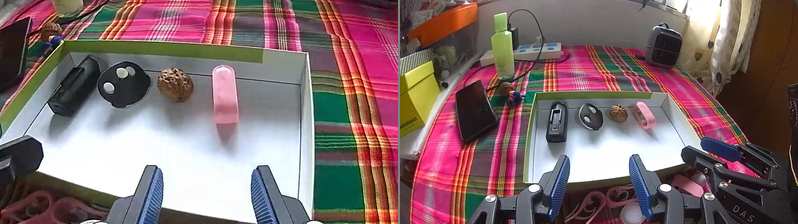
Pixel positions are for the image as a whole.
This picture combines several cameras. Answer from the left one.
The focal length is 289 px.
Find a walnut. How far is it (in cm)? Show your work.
Position in the image: (175, 84)
Endpoints: (160, 73), (190, 96)
Span in the image = sqrt((190 - 160)^2 + (96 - 73)^2) = 38 px
Real span ≈ 3.1 cm
Distance = focal length * real span / span in the image = 289 * 3.1 / 38 = 23.6 cm
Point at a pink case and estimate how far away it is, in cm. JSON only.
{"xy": [225, 95], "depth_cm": 21.3}
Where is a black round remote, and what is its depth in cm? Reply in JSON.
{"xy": [123, 84], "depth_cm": 23.9}
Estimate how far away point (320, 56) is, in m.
0.276
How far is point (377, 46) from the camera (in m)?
0.284
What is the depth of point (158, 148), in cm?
21.3
